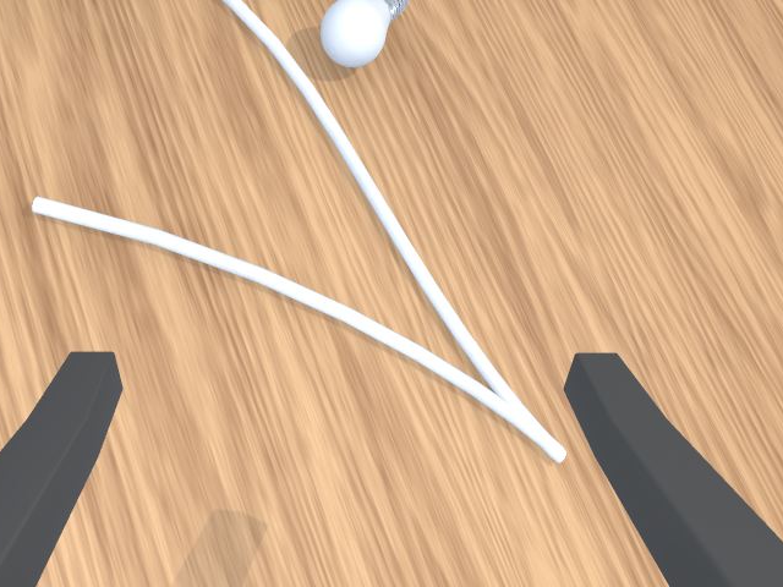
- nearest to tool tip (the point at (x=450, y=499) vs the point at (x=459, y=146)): point at (x=450, y=499)
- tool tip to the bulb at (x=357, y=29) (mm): 159
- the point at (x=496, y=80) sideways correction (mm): right 76
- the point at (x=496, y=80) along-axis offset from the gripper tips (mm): 183
